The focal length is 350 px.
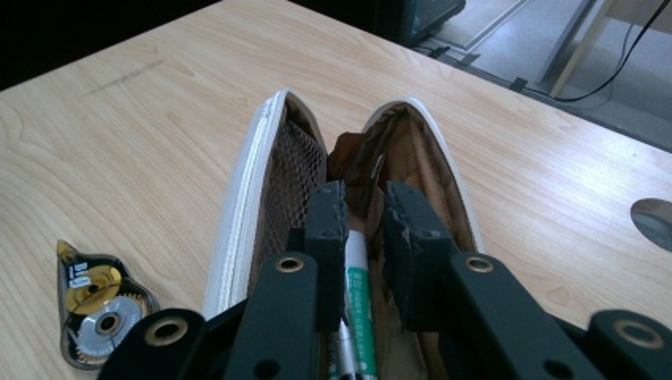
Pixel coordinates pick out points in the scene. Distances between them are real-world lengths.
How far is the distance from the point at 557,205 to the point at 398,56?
23.0 centimetres

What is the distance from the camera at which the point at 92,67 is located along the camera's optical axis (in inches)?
14.91

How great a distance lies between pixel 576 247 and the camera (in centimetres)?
23.5

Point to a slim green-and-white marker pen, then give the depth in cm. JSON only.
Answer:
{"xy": [358, 304], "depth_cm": 18.4}

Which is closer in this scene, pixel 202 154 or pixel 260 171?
pixel 260 171

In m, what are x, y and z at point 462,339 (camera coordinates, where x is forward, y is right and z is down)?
(0.065, 0.024, 0.029)

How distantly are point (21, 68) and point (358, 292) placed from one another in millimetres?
863

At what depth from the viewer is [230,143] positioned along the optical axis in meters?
0.301

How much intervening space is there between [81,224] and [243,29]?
297mm

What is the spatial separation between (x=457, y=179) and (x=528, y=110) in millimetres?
250

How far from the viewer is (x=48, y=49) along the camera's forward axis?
704 millimetres

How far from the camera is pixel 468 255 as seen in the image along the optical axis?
7.4 cm

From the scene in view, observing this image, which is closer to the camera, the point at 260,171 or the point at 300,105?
the point at 260,171

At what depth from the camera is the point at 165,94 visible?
34.6 cm

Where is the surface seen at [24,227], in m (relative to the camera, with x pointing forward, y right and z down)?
(0.248, -0.225, 0.027)

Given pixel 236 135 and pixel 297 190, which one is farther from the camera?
pixel 236 135

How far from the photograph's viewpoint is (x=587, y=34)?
1234 millimetres

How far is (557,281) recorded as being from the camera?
0.220 m
